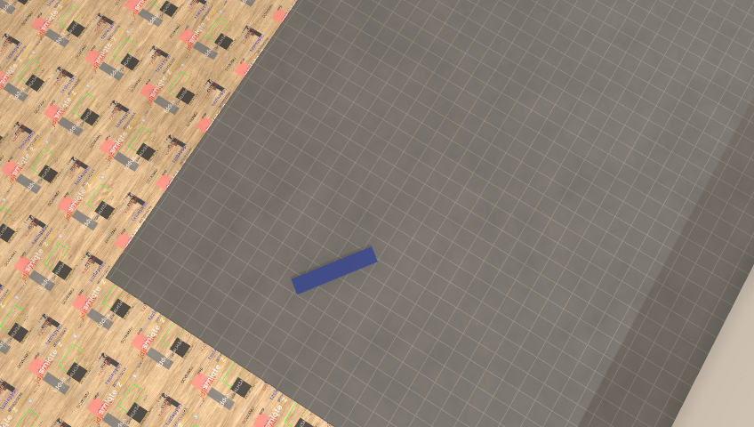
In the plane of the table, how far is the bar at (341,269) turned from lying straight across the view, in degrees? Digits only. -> 22
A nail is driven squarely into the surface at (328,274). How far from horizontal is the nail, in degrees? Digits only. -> 90
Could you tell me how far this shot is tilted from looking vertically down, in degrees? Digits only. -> 10
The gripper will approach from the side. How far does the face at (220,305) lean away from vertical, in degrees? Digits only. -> 90
